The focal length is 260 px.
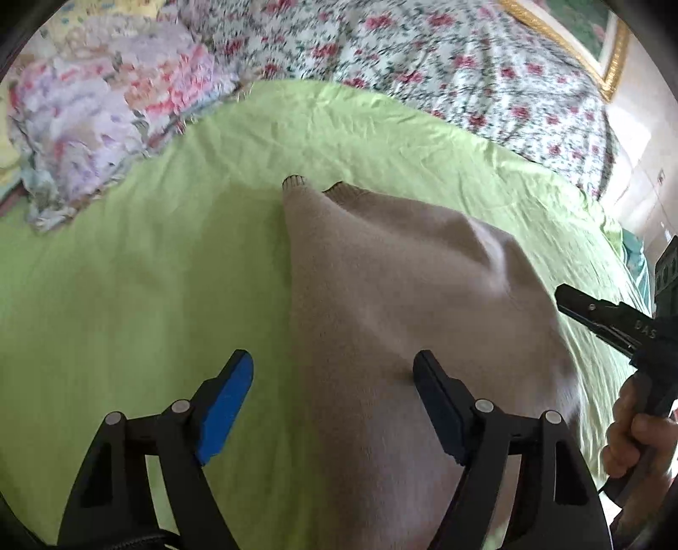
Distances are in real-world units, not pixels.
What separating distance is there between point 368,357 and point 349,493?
63mm

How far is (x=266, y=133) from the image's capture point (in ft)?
0.992

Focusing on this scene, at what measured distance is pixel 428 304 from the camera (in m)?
0.152

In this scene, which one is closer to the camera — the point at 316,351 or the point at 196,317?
the point at 316,351

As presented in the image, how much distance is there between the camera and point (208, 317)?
0.165m

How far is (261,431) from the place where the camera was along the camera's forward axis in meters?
0.132

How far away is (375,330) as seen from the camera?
12.8cm

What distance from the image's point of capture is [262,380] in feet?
0.493

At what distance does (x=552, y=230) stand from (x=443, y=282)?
39.2 cm

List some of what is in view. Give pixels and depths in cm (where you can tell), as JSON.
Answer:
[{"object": "sweater", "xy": [393, 305], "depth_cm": 14.5}, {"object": "pastel pillow", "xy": [98, 110]}, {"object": "flowered quilt", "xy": [445, 63]}]

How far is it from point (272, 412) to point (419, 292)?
0.116 metres

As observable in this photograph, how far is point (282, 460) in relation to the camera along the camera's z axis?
4.89 inches

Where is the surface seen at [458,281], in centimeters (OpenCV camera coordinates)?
(8.7, -0.2, 17.1)

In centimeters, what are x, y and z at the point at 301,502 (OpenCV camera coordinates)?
(-2.0, 12.6, 11.0)

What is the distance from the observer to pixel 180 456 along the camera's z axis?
0.047 m

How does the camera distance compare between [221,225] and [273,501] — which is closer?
[273,501]

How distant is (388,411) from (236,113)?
0.415 meters

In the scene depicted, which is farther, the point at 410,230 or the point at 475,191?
the point at 475,191
